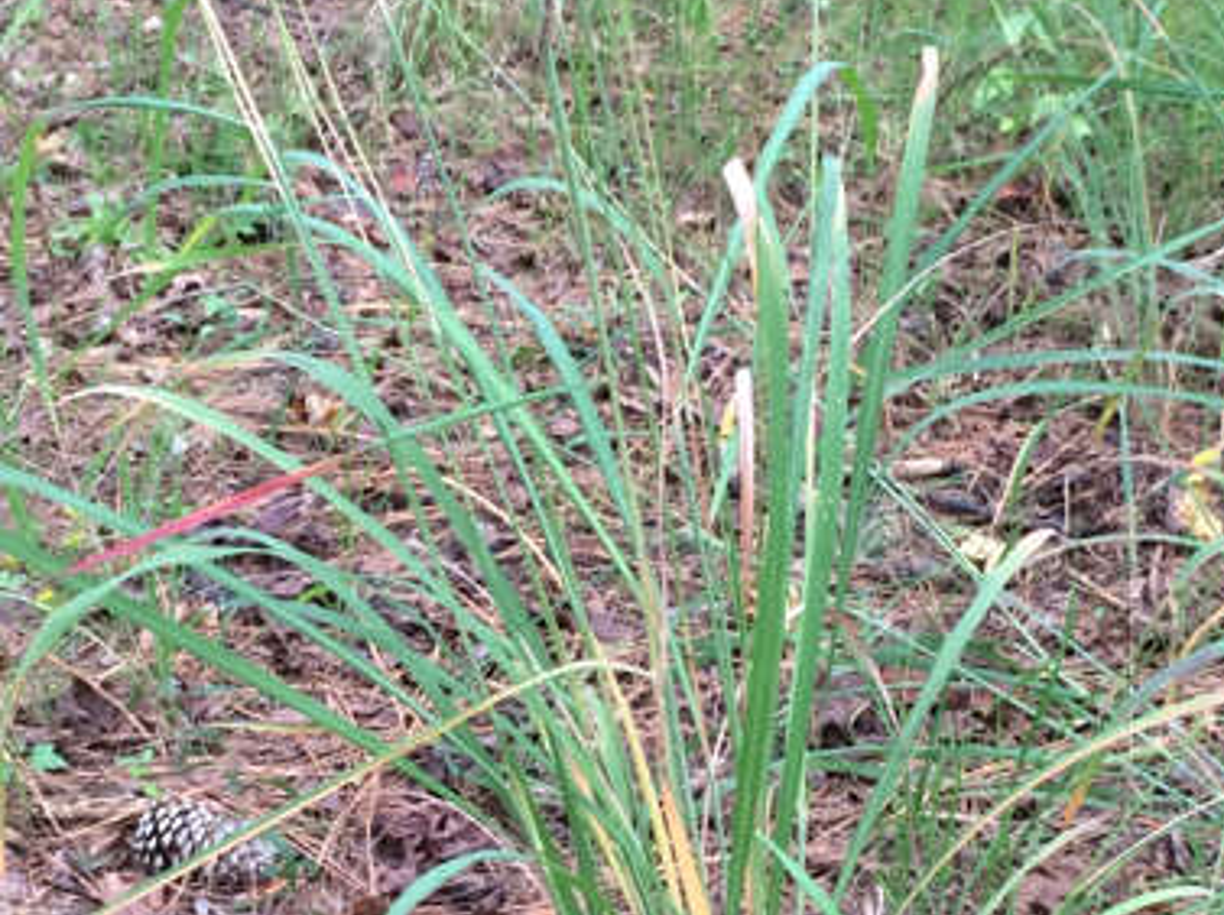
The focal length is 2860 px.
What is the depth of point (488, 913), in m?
1.62
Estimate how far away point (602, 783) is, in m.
1.21
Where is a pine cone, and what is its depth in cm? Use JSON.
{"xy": [196, 838], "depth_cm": 166.1}
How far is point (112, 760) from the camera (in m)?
1.77
